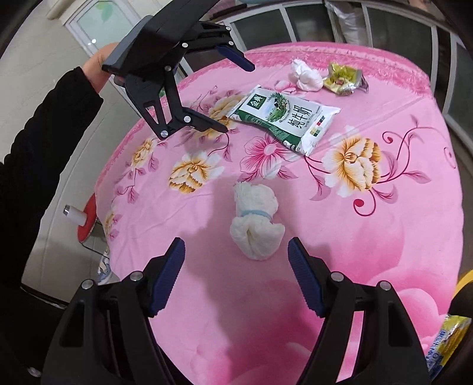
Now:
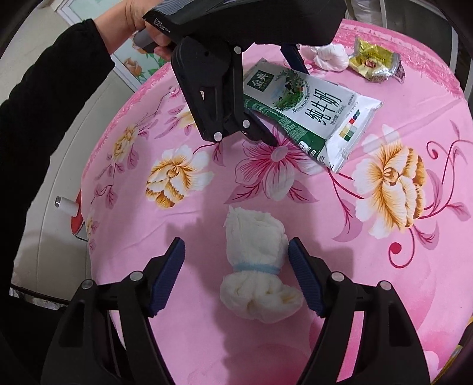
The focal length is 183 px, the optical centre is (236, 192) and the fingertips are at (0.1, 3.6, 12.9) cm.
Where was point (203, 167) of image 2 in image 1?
[216, 164]
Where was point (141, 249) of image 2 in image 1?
[165, 227]
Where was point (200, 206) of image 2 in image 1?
[215, 189]
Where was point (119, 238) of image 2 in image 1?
[143, 222]
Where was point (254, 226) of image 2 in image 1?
[254, 189]
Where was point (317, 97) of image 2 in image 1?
[295, 111]
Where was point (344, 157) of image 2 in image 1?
[313, 146]
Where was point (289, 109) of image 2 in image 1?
[277, 121]
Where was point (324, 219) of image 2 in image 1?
[302, 188]
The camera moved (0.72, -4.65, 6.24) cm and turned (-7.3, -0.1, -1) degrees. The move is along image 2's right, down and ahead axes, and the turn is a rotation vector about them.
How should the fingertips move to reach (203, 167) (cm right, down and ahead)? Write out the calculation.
Same point in image 1: (216, 164)
Lens distortion: small
With the camera's turn undone = (216, 164) rotated by (7.3, 0.1, 1) degrees = (216, 139)
Parallax in y = 139 − 167 = -28 px
Pixels from centre = 139 − 192 = -53 px
Depth = (focal length × move down − pixels from centre × move ahead) ÷ parallax = (183 × (-4.65) − (-53) × 6.24) ÷ (-28) = (-850.95 − (-330.72)) ÷ (-28) = -520.23 ÷ (-28) = 18.6 cm
Right of the camera = (x − centre x) × depth ÷ focal length = (203 − 236) × 18.6 ÷ 183 = -3.4 cm
Down from the camera = (y − centre y) × depth ÷ focal length = (167 − 192) × 18.6 ÷ 183 = -2.5 cm
Offset = (right, down, depth) − fingertips = (-3.4, -2.5, 18.6) − (0.1, 3.6, 12.9) = (-3.5, -6.1, 5.7) cm
If I closed now, would that point be between the fingertips? no
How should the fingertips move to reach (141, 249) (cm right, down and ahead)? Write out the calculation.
Same point in image 1: (165, 227)
Lens distortion: too large to triangulate
Depth ≈ 17.0 cm
Right of the camera ≈ -10.3 cm
Down from the camera ≈ 6.2 cm
Offset = (right, down, depth) − fingertips = (-10.3, 6.2, 17.0) − (0.1, 3.6, 12.9) = (-10.4, 2.6, 4.1) cm
If I closed now, would that point be between the fingertips? no
